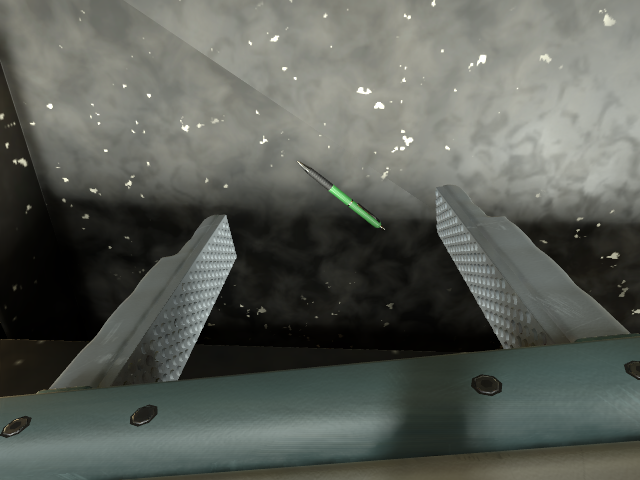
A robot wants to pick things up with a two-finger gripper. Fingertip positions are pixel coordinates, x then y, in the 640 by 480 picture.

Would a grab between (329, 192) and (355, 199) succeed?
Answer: No

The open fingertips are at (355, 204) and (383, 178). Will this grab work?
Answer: No

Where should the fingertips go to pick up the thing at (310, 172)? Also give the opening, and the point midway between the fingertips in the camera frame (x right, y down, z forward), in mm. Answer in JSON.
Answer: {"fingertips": [[333, 205], [351, 186]], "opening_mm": 34, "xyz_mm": [28, -54, 519]}

